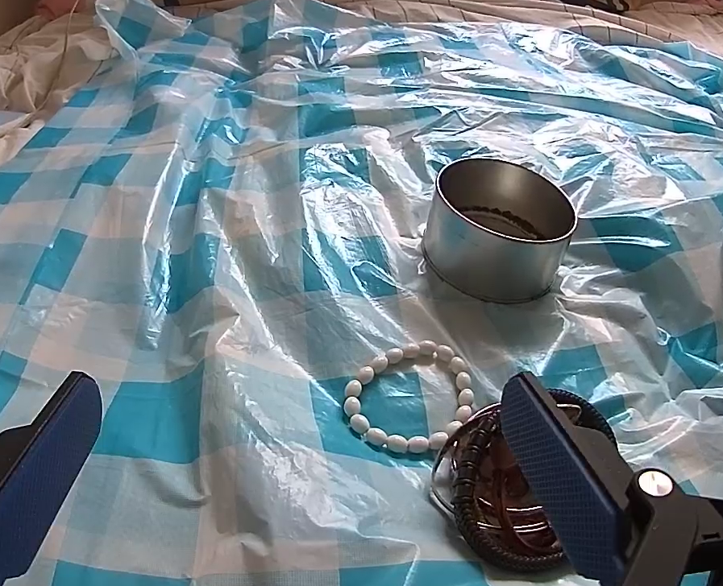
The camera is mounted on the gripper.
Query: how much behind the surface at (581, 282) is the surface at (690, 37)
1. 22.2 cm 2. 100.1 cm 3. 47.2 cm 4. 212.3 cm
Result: 3
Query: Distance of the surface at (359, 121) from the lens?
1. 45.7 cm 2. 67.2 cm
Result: 1
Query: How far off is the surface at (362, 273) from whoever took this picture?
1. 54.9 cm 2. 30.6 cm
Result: 2
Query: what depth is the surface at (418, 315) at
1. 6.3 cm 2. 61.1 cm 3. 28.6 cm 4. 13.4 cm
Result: 3
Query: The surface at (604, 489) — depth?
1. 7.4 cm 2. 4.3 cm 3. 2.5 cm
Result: 1
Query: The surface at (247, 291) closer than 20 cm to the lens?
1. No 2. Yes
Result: 1
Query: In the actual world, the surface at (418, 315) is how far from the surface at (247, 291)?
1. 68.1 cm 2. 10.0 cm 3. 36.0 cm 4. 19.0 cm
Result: 2
